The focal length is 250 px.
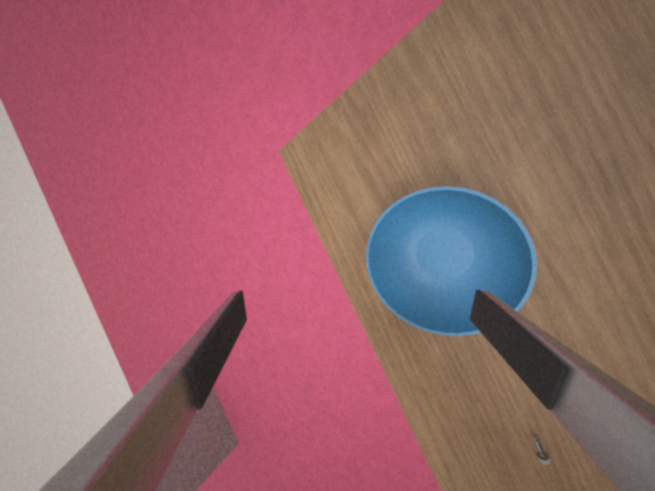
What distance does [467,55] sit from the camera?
0.242 m

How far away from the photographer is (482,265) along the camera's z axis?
0.883 feet

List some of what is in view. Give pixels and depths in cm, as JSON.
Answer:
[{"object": "bolt", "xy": [541, 453], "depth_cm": 27.7}, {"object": "bowl", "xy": [448, 257], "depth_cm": 28.6}]

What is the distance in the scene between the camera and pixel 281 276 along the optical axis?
147.8 centimetres

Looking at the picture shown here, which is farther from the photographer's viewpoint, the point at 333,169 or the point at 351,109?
the point at 333,169

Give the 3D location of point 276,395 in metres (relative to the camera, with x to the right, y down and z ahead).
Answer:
(-0.364, 1.060, 1.753)

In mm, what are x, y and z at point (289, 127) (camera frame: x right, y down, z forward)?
(-187, -585, 1229)

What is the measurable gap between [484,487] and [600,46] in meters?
0.499

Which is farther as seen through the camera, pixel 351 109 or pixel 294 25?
pixel 294 25

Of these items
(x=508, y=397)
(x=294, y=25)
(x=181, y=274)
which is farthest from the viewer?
(x=181, y=274)

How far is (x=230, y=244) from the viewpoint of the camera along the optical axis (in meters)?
1.648

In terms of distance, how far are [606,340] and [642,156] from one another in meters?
0.166

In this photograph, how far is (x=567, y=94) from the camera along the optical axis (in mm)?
214

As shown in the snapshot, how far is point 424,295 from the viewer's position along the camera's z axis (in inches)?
11.73

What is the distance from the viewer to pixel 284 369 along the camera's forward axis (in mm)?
1648

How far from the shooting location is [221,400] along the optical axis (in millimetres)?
2163

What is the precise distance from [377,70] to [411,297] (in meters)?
0.269

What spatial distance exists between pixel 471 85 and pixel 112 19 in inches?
106.30
